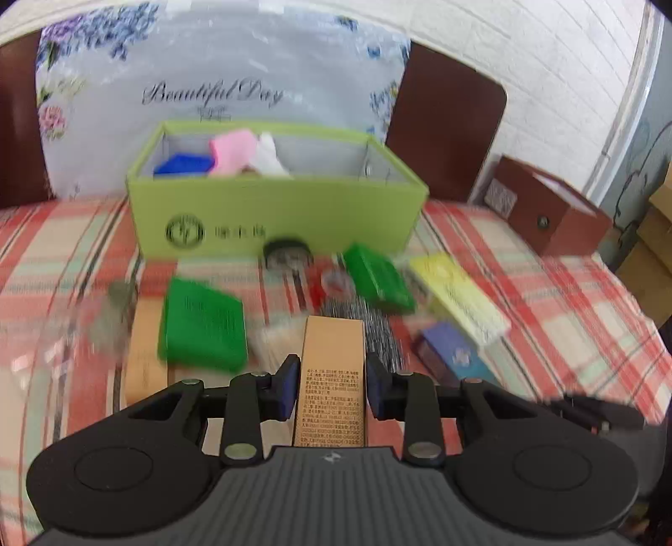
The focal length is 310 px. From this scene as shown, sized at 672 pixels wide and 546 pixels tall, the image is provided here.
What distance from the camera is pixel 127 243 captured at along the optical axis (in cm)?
26.7

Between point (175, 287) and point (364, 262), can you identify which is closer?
point (175, 287)

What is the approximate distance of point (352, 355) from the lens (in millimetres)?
142

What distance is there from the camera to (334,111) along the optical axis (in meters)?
0.359

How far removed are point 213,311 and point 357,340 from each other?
0.113 meters

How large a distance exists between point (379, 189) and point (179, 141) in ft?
0.813

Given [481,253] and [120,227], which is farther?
[481,253]

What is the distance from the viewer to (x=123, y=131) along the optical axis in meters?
0.286

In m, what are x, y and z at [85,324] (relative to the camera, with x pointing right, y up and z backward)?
(-0.200, -0.032, -0.194)

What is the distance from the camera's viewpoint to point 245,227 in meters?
0.265

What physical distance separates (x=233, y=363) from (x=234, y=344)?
1.3 cm

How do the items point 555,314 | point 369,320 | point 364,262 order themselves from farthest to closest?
point 555,314 → point 364,262 → point 369,320

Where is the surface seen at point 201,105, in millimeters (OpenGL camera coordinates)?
(-154, 213, -304)

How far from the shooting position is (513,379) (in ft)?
0.852

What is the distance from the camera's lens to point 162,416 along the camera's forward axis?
78 mm

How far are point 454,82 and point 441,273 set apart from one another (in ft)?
0.971

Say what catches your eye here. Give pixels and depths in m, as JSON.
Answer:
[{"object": "open lime-green box", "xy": [273, 209], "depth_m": 0.260}, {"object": "tan gold carton", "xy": [331, 378], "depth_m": 0.134}]

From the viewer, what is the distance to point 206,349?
0.601 ft
